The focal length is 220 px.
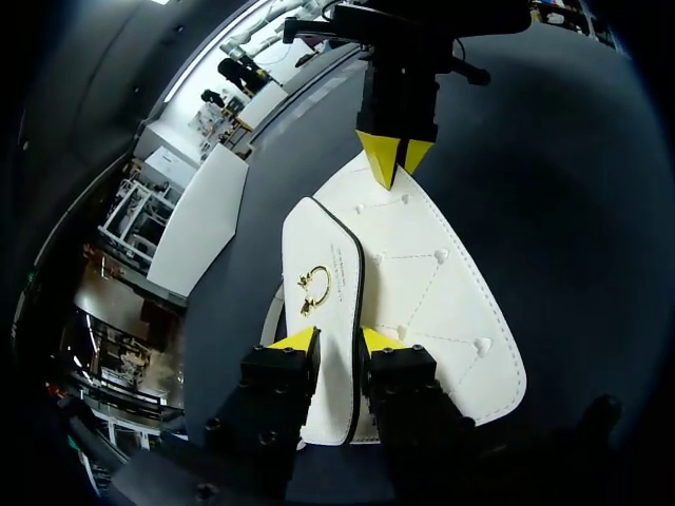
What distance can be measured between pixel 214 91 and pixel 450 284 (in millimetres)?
5868

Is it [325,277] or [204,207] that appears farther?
[204,207]

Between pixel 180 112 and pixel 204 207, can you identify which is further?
pixel 180 112

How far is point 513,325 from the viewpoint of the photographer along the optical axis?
0.335 feet

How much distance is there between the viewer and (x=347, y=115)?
1.263 ft

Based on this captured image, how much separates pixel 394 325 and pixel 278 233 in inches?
10.19

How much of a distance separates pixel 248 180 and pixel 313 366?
637mm

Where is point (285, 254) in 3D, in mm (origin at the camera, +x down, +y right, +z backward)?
(3, -47, -200)

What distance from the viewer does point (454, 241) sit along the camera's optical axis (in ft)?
0.325

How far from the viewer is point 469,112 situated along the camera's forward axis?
0.193m

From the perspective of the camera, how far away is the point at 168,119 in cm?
364.5

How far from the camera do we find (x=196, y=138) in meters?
4.251

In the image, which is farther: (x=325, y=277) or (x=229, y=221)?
(x=229, y=221)

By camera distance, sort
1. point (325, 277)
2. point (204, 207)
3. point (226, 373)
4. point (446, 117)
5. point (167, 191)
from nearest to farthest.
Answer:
point (325, 277)
point (446, 117)
point (226, 373)
point (204, 207)
point (167, 191)

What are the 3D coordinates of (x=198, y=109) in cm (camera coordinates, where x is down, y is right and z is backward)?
(-344.3, -333.6, -379.2)

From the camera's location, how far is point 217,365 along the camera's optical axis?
29.3cm

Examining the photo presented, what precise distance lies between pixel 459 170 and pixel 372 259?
0.129 m

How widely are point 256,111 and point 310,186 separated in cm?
126.7

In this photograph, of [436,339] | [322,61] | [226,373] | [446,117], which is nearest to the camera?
[436,339]

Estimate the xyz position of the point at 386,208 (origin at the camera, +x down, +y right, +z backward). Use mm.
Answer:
(-29, 33, -144)

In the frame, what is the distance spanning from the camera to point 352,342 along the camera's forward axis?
0.112m

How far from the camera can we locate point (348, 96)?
44.1cm

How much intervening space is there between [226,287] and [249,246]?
0.091 m
